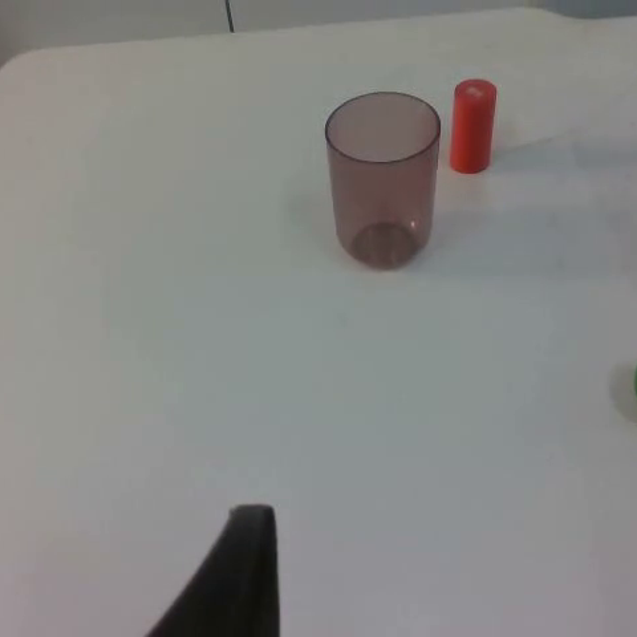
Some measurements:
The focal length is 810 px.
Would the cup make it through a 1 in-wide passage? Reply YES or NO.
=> NO
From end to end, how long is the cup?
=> The span of the cup along its longest direction is 4.4 in.
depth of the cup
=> The camera sees the cup at a depth of 18.9 in.
